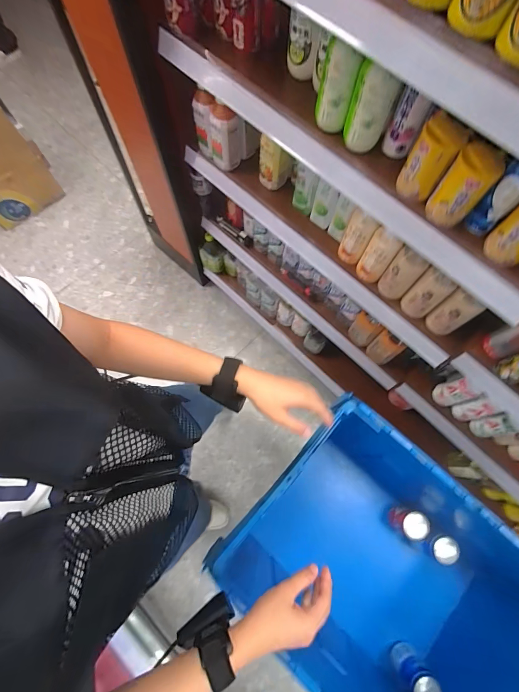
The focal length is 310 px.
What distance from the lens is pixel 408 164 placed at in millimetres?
491

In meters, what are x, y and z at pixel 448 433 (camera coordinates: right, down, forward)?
(0.598, 0.275, 0.938)

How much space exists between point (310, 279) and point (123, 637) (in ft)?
3.721

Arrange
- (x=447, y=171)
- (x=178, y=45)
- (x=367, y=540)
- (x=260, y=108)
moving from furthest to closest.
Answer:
(x=367, y=540)
(x=178, y=45)
(x=260, y=108)
(x=447, y=171)

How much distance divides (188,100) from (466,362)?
2.873 feet

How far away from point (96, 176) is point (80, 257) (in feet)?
1.696

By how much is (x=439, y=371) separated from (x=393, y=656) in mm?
703

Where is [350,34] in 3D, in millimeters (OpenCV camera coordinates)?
(115, -381, 391)

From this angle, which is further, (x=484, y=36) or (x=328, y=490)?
(x=328, y=490)

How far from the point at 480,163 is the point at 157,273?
1.368 m

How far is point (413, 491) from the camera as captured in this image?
72.8cm

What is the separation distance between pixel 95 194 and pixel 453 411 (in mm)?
1918

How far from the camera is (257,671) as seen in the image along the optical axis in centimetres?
104.0

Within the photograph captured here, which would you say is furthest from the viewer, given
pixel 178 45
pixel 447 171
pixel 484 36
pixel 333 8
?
pixel 178 45

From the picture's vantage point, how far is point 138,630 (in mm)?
877

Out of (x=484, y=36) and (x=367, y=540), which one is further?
(x=367, y=540)

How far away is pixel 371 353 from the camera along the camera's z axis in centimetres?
93.3

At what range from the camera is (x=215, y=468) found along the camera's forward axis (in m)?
1.255

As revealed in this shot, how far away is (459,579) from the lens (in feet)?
2.397

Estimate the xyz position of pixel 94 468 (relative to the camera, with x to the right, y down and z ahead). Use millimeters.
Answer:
(-135, 103, 268)

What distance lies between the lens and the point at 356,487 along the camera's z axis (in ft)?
2.754

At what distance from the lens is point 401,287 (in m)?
0.682
